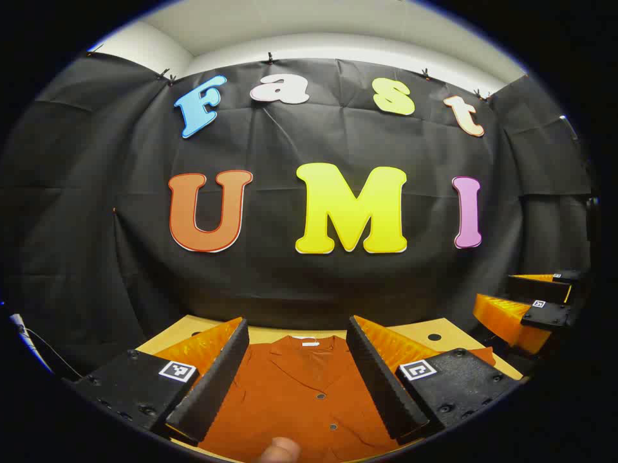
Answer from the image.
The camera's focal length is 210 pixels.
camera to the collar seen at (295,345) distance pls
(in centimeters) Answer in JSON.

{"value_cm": 56.5}

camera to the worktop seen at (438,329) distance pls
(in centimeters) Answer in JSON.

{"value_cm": 56.4}

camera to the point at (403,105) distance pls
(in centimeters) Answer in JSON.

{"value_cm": 61.8}

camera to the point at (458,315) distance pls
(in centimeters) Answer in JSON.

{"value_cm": 58.6}

